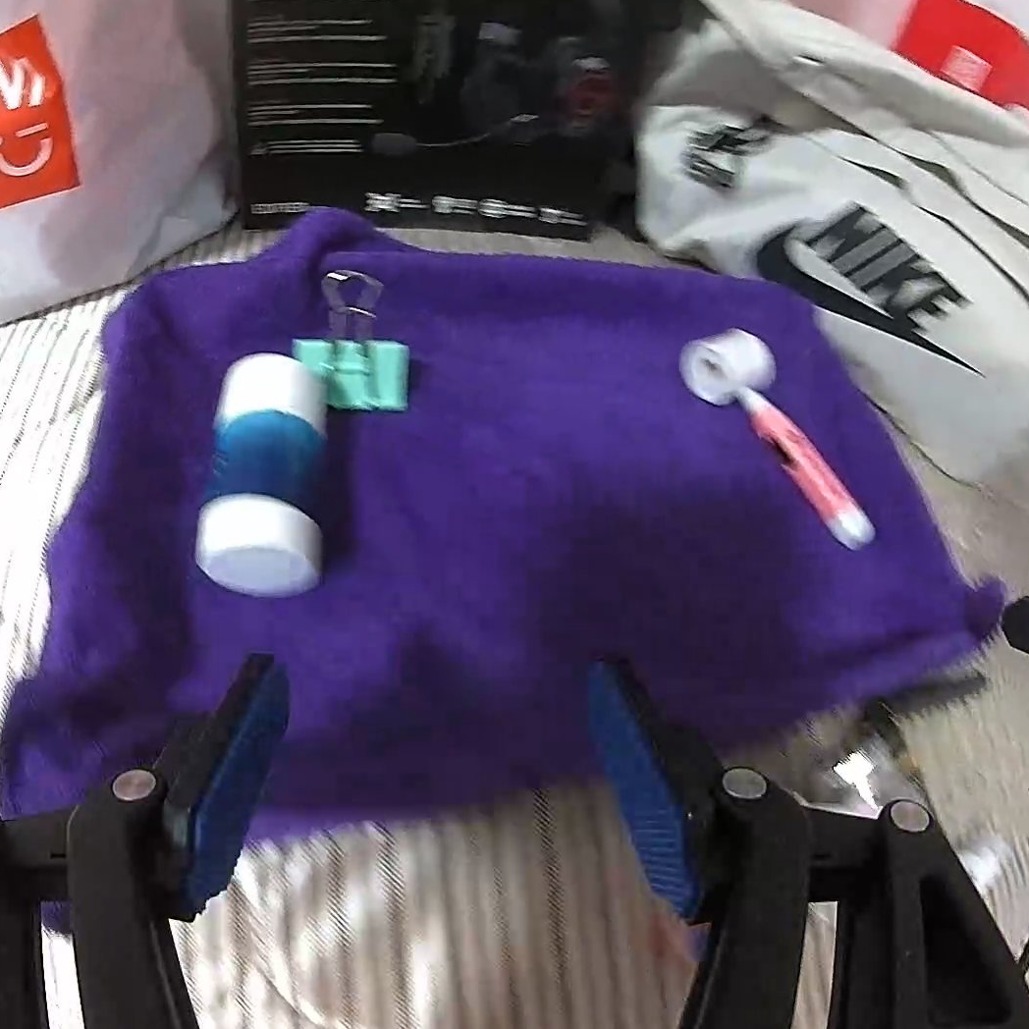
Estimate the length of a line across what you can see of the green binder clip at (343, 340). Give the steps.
Real size ~ 3.8 cm
Opposite edges: (295, 340), (393, 340)
Size in the image = 393 - 295 = 98 px
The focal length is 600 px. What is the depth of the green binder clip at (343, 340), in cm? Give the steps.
Distance from the camera = focal length * real size / size in the image = 600 * 3.8 / 98 = 23.3 cm
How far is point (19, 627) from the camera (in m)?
0.18
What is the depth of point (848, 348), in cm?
27.3
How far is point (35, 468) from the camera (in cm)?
21.2
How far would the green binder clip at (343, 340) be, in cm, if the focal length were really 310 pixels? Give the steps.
Distance from the camera = focal length * real size / size in the image = 310 * 3.8 / 98 = 12.0 cm
